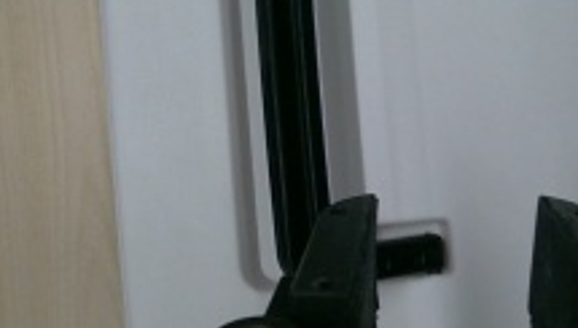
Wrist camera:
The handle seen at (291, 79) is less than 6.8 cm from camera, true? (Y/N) N.
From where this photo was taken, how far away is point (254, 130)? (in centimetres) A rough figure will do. About 17 cm.
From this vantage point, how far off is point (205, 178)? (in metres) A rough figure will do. About 0.17 m.
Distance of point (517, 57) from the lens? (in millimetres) About 160 mm.
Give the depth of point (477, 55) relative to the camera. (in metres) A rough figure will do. About 0.16 m.
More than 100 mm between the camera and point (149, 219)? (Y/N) Y.
